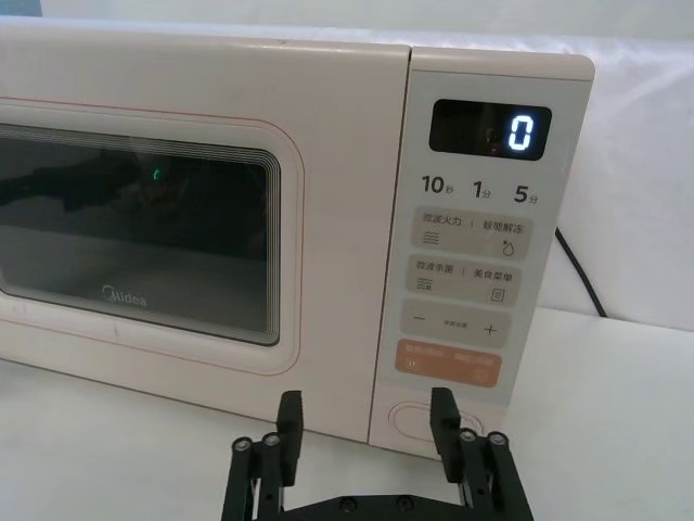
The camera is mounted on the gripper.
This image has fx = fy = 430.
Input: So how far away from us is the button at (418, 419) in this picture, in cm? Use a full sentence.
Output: In camera coordinates, the button at (418, 419) has a depth of 26.8 cm.
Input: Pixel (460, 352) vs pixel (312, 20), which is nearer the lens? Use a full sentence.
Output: The nearer to the camera, of pixel (460, 352) and pixel (312, 20), is pixel (460, 352).
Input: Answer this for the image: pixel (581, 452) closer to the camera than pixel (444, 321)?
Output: No.
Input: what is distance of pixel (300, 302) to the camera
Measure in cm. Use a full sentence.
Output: Pixel (300, 302) has a depth from the camera of 25.8 cm.
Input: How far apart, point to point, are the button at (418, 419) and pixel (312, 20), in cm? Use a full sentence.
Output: The actual distance between the button at (418, 419) and pixel (312, 20) is close to 55.5 cm.
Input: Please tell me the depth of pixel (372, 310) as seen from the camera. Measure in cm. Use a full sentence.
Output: Seen from the camera, pixel (372, 310) lies at a depth of 24.7 cm.
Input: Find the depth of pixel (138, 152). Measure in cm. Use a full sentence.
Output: From the look of it, pixel (138, 152) is 24.8 cm from the camera.
